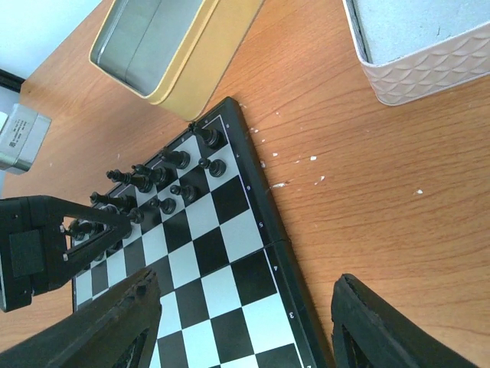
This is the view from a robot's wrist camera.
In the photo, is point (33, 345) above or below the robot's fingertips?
below
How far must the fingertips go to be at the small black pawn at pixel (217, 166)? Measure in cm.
16.3
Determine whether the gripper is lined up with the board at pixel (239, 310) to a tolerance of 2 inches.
no
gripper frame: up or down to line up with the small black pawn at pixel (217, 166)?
down
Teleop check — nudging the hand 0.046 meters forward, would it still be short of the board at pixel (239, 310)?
yes
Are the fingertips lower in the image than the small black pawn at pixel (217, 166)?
yes
